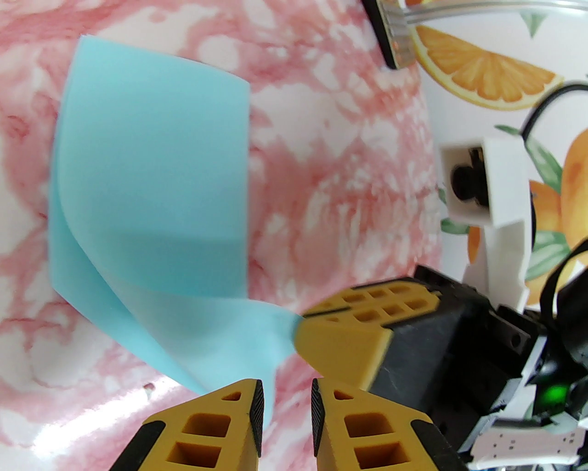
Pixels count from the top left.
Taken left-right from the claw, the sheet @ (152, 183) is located 4.8 cm left.
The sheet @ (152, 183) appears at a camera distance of 12.0 cm.
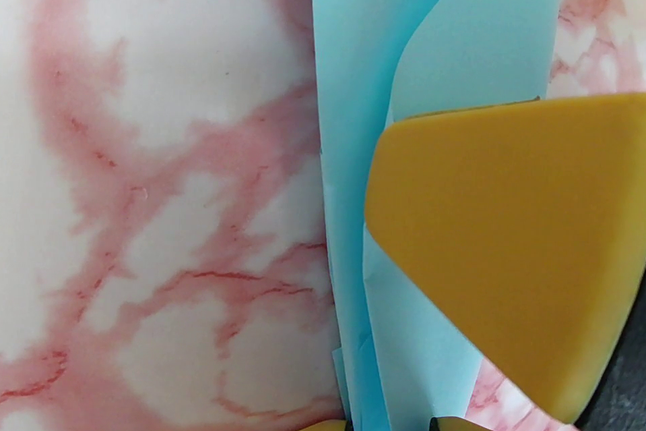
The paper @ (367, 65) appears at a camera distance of 7.1 cm.
